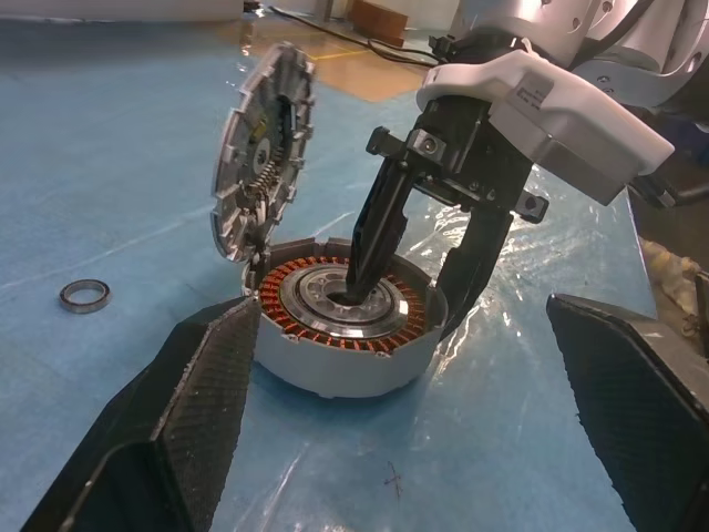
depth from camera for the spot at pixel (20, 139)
30.9 centimetres
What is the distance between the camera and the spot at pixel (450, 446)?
18.1 centimetres
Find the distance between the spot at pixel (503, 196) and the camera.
18.3 centimetres
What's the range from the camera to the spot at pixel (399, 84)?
70.9 centimetres
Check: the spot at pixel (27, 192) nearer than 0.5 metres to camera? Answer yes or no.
Yes
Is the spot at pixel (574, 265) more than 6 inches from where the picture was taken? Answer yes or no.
Yes
